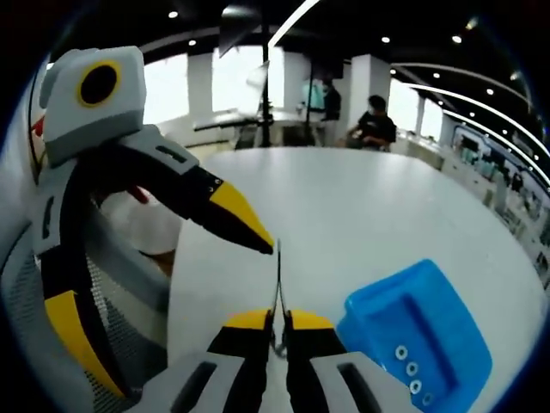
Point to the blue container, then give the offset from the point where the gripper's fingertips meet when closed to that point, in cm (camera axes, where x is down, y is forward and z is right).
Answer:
(382, 297), offset (0.9, 1.3, 9.5)

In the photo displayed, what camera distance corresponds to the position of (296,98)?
11.312ft

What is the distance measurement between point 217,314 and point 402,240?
288 millimetres

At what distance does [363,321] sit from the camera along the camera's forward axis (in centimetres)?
10.4

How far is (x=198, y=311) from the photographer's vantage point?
15.7 cm

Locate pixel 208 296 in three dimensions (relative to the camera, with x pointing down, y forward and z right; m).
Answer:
(0.080, 0.172, -0.073)

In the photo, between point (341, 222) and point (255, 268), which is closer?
point (255, 268)

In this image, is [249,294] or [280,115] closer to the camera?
[249,294]

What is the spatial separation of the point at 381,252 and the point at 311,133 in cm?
213.4

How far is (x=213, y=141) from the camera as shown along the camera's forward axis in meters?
3.823

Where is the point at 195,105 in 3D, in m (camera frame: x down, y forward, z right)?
(-2.610, 3.208, -1.840)

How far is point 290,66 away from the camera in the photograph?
9.733ft

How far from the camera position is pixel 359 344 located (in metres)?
0.105

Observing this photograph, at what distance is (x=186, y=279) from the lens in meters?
0.187

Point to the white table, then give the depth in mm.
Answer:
[369, 206], 327 mm

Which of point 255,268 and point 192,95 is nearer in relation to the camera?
point 255,268

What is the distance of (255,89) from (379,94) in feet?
11.844

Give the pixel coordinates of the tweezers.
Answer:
[279, 274]

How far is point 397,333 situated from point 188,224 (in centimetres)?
31.9

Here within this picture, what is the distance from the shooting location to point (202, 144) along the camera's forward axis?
12.548 ft
